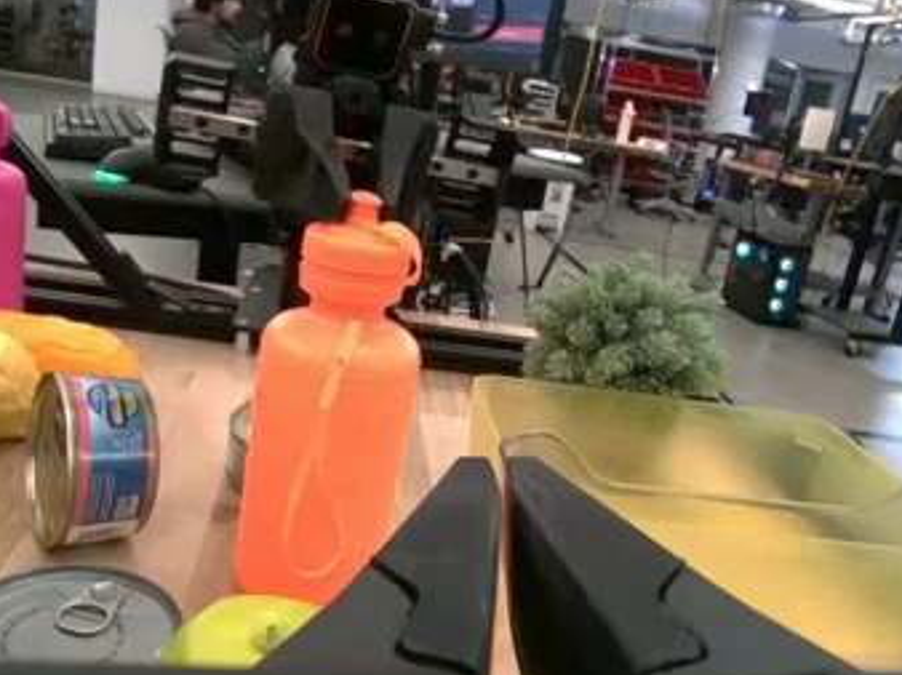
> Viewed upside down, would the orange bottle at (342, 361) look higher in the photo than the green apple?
no
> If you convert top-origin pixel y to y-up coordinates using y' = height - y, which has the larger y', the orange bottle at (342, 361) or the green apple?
the orange bottle
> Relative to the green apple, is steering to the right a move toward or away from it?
away from
